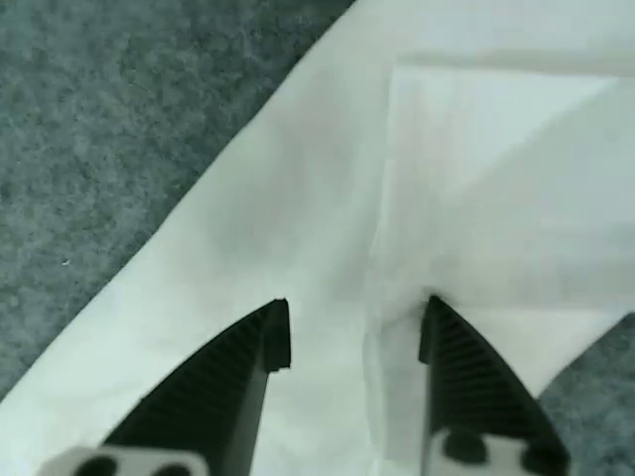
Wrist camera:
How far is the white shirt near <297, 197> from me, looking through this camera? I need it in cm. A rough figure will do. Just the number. 14
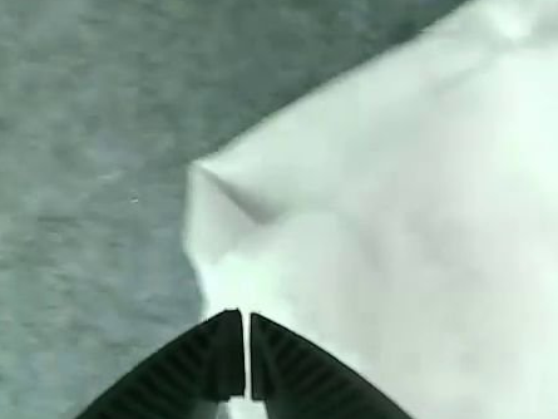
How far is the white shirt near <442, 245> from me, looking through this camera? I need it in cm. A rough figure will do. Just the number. 19
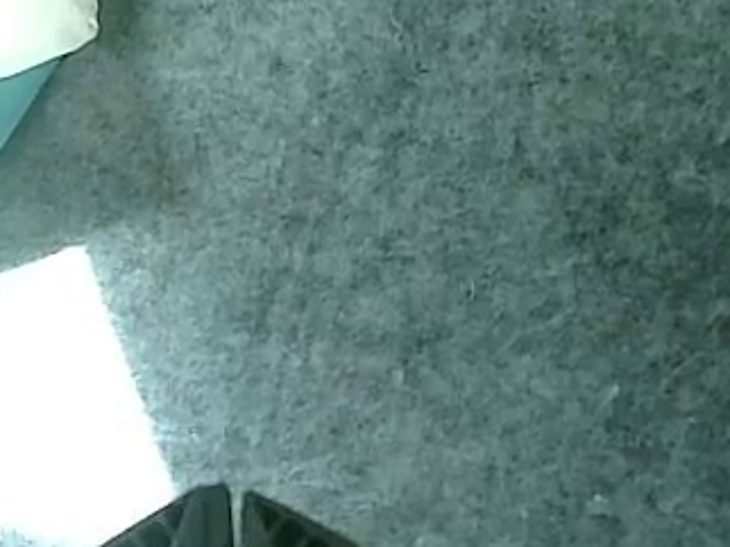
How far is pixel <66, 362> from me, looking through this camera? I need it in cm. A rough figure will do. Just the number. 26
